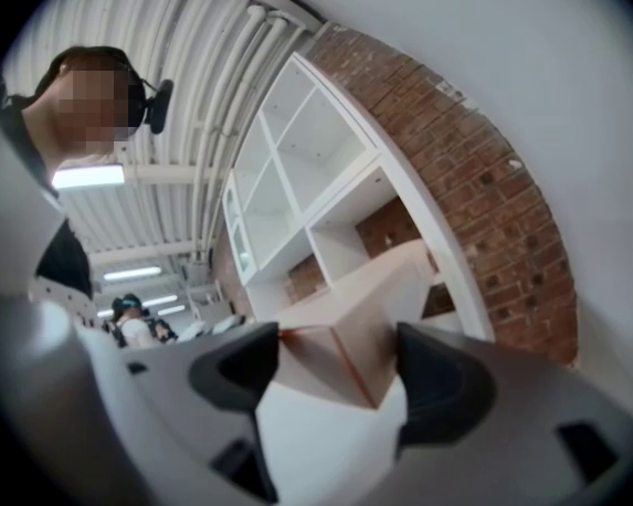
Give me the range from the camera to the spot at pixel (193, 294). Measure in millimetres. around 3247 mm
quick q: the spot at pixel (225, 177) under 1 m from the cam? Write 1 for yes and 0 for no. 0
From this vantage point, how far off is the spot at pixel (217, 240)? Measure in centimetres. around 302.4 cm
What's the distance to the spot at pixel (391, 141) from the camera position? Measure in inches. around 16.7 in
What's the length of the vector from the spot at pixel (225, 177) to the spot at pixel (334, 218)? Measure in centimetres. around 181.5 cm
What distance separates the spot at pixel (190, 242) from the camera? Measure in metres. around 3.311 m
